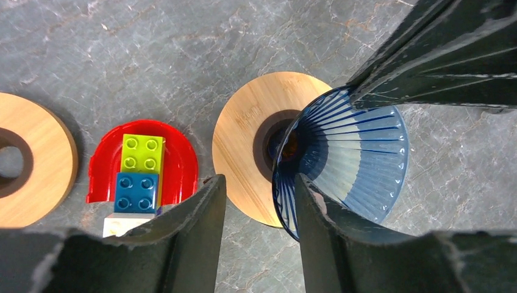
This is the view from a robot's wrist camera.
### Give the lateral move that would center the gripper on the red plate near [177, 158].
I'd say 7.9cm left.

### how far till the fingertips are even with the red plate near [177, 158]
Still 7.2cm.

